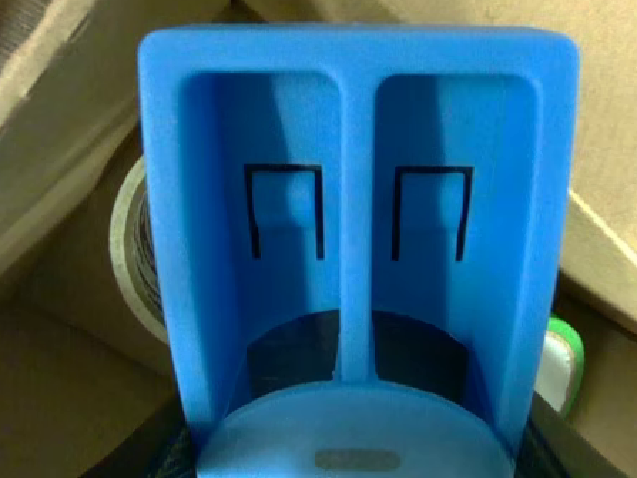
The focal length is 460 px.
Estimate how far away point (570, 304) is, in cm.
19.9
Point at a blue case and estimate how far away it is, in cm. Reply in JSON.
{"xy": [358, 147], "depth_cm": 5.5}
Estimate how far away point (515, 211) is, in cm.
6.1
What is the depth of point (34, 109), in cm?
7.2
